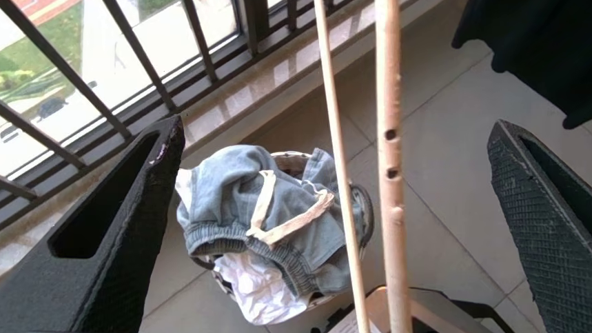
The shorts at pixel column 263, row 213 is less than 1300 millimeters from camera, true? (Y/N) Y
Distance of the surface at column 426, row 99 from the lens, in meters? 1.519
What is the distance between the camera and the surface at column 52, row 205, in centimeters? 111.6
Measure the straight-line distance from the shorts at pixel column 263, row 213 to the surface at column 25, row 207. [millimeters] 582
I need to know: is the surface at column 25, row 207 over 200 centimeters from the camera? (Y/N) N
